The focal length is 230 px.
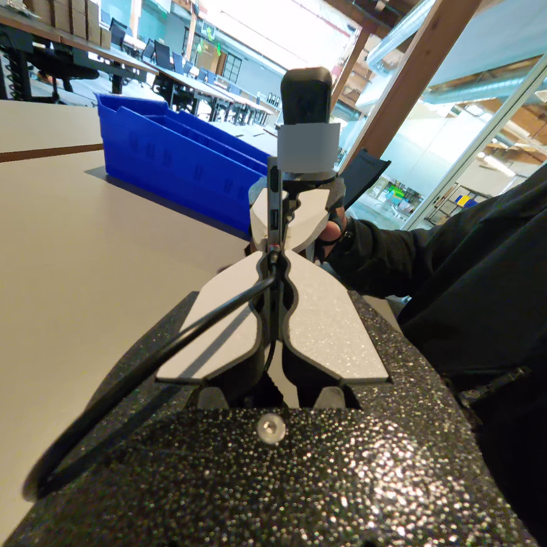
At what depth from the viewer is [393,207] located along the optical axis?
4.273 m

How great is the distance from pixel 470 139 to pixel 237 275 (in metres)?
3.884

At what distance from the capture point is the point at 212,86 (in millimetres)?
4765

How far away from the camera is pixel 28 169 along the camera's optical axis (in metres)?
0.283

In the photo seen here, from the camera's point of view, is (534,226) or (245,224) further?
(245,224)

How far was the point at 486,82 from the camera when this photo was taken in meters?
3.167

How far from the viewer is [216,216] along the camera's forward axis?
384 mm

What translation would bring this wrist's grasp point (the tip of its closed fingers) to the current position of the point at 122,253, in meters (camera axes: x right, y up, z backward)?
(-0.160, 0.011, -0.100)

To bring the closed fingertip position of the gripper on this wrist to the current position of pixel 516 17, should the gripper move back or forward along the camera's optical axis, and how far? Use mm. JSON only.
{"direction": "forward", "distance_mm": 2408}

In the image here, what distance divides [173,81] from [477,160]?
5082 millimetres

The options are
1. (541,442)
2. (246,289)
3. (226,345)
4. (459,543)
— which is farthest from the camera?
(541,442)

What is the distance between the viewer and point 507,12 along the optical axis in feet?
8.903

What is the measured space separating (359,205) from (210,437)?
16.690 feet

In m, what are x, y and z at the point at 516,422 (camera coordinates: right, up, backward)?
(0.225, -0.138, -0.213)

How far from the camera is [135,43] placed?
162.47 inches

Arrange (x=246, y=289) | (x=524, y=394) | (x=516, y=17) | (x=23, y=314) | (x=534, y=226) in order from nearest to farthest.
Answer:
(x=246, y=289)
(x=23, y=314)
(x=524, y=394)
(x=534, y=226)
(x=516, y=17)

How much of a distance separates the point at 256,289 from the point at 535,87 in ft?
11.987

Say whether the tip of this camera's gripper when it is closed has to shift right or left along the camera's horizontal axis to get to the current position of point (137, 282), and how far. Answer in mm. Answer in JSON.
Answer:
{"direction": "left", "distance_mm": 133}

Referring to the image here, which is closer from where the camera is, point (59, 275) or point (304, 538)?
point (304, 538)

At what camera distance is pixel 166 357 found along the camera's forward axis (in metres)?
0.067

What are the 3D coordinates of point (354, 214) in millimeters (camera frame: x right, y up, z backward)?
(1517, 1092, -4280)

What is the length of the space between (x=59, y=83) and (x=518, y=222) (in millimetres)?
4121

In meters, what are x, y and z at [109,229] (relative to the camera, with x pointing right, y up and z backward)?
(-0.187, 0.050, -0.263)

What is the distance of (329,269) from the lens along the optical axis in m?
0.423

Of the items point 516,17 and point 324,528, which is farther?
point 516,17

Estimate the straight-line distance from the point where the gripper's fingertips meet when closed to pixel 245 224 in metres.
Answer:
0.261

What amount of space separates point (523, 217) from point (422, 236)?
124mm
